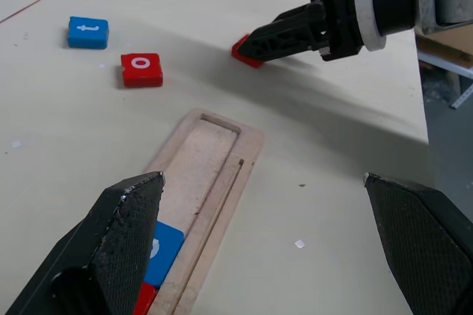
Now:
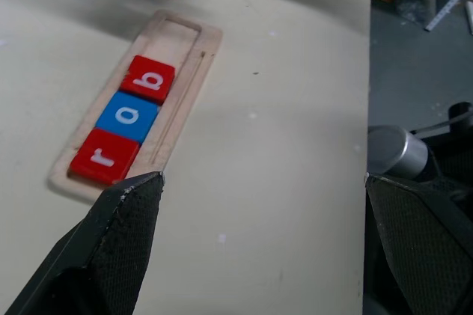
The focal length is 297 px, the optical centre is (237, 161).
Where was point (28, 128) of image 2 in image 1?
[18, 261]
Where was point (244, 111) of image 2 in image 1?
[289, 238]
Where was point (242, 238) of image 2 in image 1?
out of view
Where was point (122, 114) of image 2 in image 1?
hidden
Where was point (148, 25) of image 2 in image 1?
[181, 125]
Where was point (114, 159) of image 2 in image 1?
hidden
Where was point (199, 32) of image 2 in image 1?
[238, 134]
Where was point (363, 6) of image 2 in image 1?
[416, 104]
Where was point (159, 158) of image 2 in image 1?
[180, 309]
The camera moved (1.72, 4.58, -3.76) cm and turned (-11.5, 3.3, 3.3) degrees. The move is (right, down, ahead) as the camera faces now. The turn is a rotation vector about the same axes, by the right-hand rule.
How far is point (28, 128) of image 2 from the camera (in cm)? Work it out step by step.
Same point in image 1: (18, 261)
Lens distortion: small
Without the rotation = (18, 261) rotated by (11.5, -3.3, -3.3) degrees = (7, 214)
Shift in y = 214 - 128 = 86 px
Pixels from centre = 214 - 161 = 53 px
Depth = (focal length · move down - pixels from centre · move ahead) / shift = (297 · 4.58 - 53 · (-3.76)) / 86 = (1360.26 - (-199.28)) / 86 = 1559.54 / 86 = 18.1 cm
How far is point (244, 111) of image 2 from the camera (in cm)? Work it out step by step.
Same point in image 1: (289, 238)
Lens distortion: small
Without the rotation = (289, 238) rotated by (11.5, -3.3, -3.3) degrees = (273, 174)
Shift in y = 174 - 111 = 63 px
Pixels from centre = 174 - 161 = 13 px
Depth = (focal length · move down - pixels from centre · move ahead) / shift = (297 · 4.58 - 13 · (-3.76)) / 63 = (1360.26 - (-48.88)) / 63 = 1409.14 / 63 = 22.4 cm
